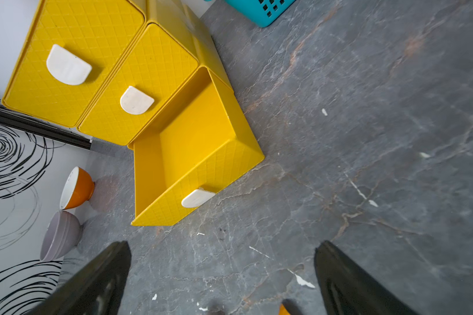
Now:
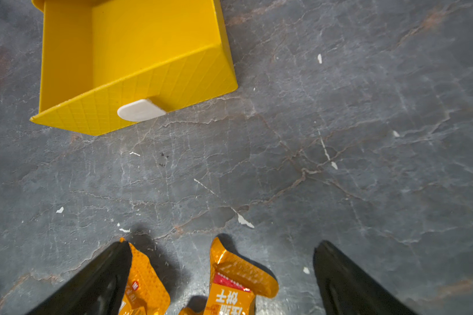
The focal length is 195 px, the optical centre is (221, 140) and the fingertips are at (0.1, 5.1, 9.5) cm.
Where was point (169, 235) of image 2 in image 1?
[240, 308]
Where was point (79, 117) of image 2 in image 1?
[159, 214]
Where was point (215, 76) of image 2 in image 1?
[241, 156]
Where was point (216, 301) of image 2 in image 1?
out of view
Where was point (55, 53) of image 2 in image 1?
[141, 173]
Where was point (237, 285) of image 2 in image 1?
out of view
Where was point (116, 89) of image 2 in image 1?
[177, 188]
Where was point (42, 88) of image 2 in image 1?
[136, 198]
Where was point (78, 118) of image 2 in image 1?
[158, 215]
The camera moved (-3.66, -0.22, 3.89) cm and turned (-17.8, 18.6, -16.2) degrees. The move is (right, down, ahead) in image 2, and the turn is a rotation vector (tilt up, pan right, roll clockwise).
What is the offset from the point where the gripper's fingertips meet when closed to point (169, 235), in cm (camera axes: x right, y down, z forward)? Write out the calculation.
Same point in image 1: (240, 308)
Lens distortion: small, but non-square pixels can throw off triangulation
Depth ≈ 18.4 cm
Right of the camera ≈ -4.9 cm
Down from the camera ≈ 8.4 cm
From the fingertips = (right, down, depth) - fingertips = (-4.9, 8.4, 18.4) - (0.1, 5.1, 9.5) = (-5.0, 3.3, 8.9) cm
Between the fingers? no
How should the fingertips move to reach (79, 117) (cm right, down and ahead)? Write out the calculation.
Same point in image 1: (159, 214)
Lens distortion: small
Corrected for the turn = (159, 214) rotated by (17.8, -18.6, 16.2) degrees = (72, 126)
Parallax in y = 126 - 117 = 9 px, too small to triangulate
Depth ≈ 18.7 cm
Right of the camera ≈ -13.7 cm
Down from the camera ≈ -2.0 cm
From the fingertips = (right, down, depth) - fingertips = (-13.7, -2.0, 18.7) - (0.1, 5.1, 9.5) = (-13.8, -7.1, 9.2) cm
Between the fingers? no
